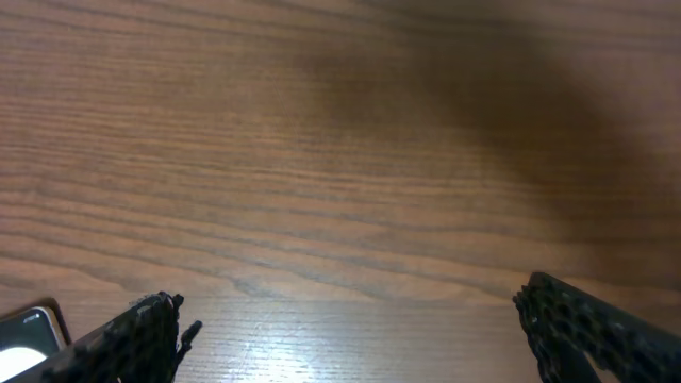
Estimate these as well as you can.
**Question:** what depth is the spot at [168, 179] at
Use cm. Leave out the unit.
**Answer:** 25.0

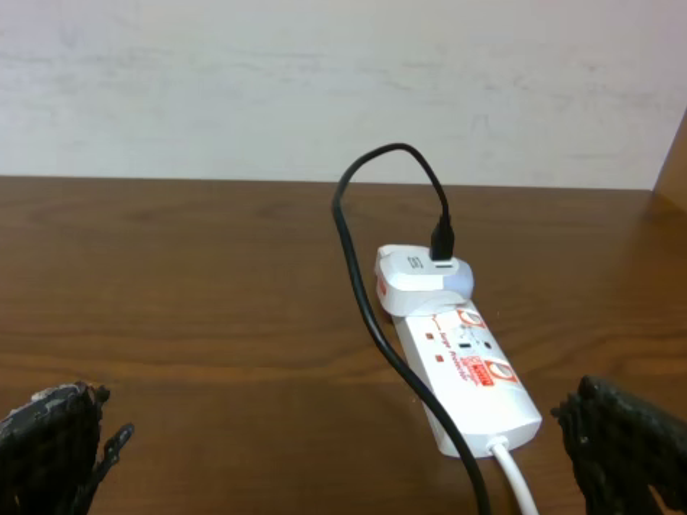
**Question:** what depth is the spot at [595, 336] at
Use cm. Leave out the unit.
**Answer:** 38.7

